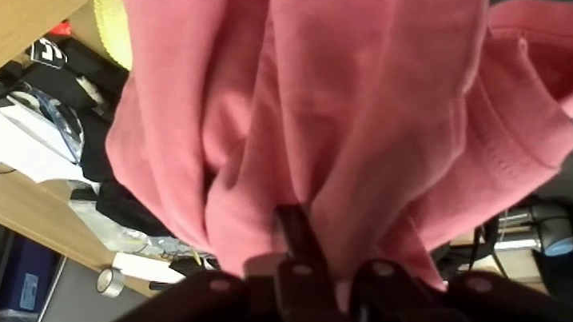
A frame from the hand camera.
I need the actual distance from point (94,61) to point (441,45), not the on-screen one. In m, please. 0.821 metres
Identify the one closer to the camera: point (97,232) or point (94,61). Point (94,61)
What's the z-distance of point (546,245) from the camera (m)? 2.657 metres
